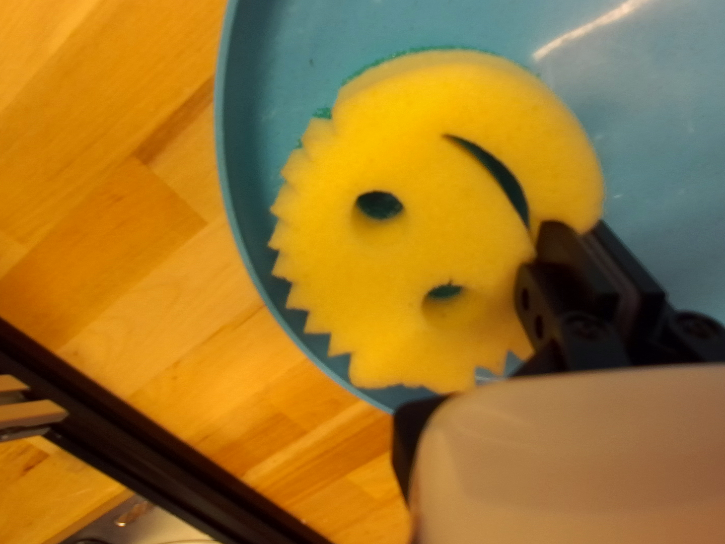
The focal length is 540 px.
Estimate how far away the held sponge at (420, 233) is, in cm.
15.9
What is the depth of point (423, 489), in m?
0.070
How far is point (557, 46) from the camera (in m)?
0.166
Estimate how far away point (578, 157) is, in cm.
13.9
